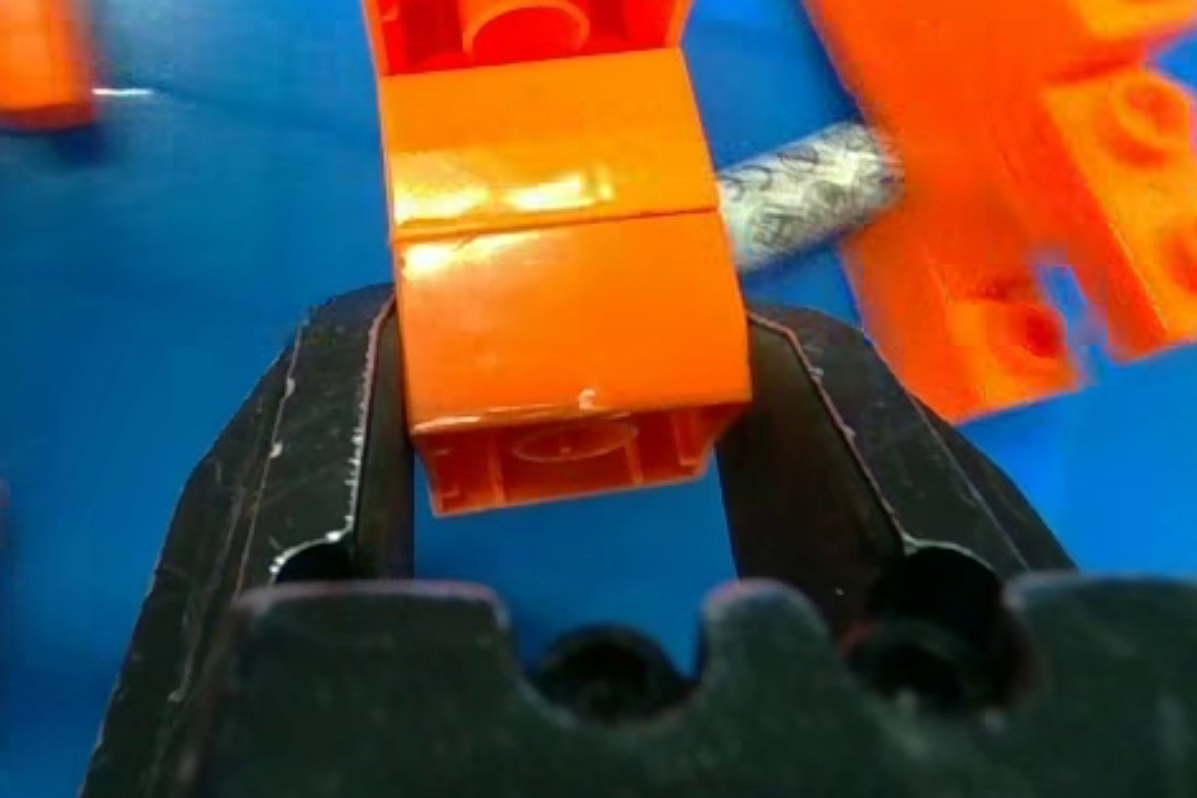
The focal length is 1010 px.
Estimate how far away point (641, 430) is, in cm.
9.4
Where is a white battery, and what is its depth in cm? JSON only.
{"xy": [794, 196], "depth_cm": 13.2}
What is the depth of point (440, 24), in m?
0.10
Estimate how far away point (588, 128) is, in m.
0.09
